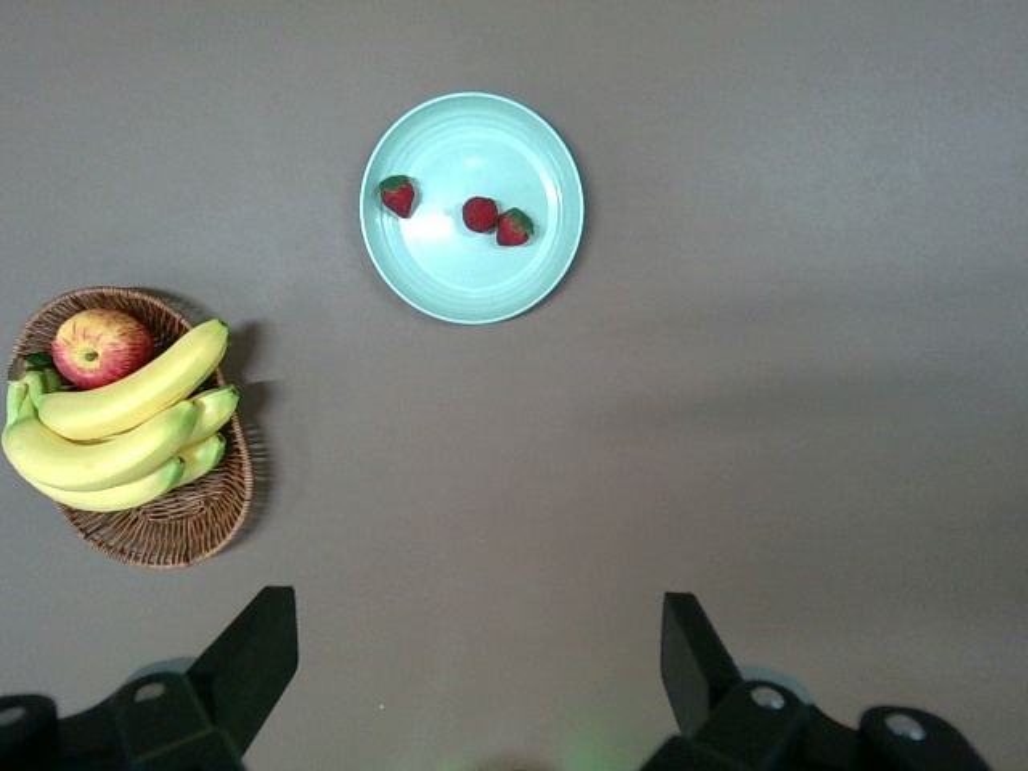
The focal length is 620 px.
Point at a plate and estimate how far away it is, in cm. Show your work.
Position in the image: (466, 145)
Edges: (472, 93), (472, 323)
Size in the image = 323 − 93 = 230 px
Physical size ≈ 19.9 cm
Depth = focal length × physical size / size in the image = 620 × 19.9 / 230 = 53.6 cm
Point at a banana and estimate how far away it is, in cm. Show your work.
Position in the image: (105, 410)
Edges: (50, 428), (225, 349)
Size in the image = √((225 − 50)² + (428 − 349)²) = 192 px
Physical size ≈ 16.0 cm
Depth = focal length × physical size / size in the image = 620 × 16.0 / 192 = 51.7 cm
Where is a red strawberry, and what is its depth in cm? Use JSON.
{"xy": [397, 188], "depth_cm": 54.4}
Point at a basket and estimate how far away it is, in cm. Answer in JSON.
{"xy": [190, 522], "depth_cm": 62.7}
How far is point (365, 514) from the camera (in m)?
0.634
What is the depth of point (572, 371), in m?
0.603
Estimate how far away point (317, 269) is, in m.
0.587
